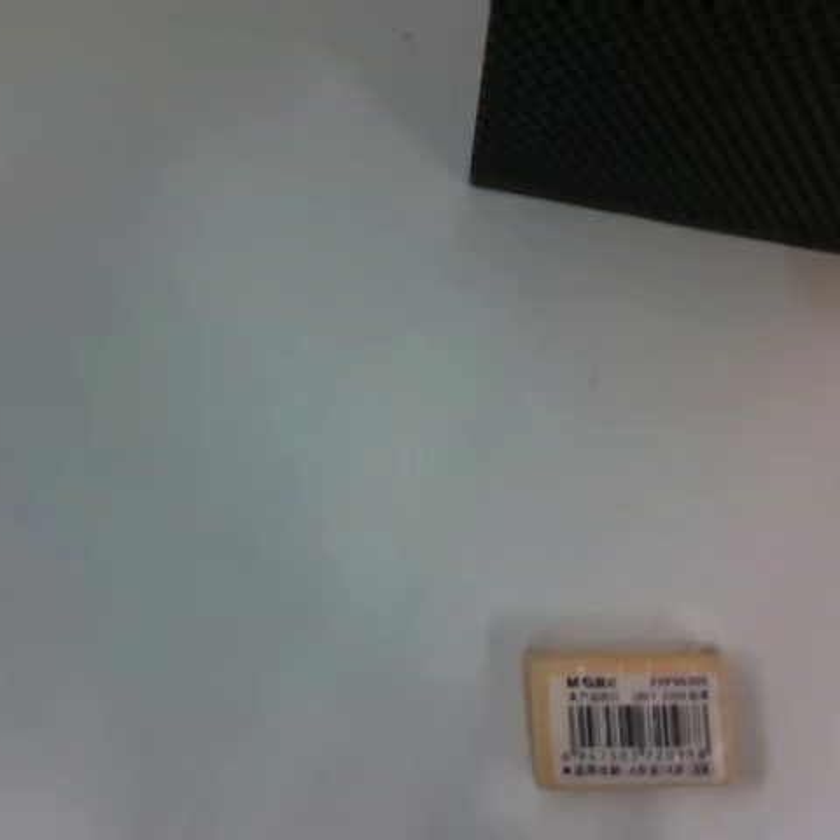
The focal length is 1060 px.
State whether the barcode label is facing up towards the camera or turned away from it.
The barcode label is facing up towards the camera.

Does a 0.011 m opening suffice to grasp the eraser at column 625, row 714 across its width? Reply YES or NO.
NO.

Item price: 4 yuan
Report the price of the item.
The item's price is 4 yuan.

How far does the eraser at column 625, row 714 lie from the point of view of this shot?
That's 0.173 m.

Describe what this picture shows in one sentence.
A small tan block with a white barcode label lies on a plain pale surface, with part of a dark, textured object at the top right.

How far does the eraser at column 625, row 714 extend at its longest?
I make the eraser at column 625, row 714 about 0.032 m.

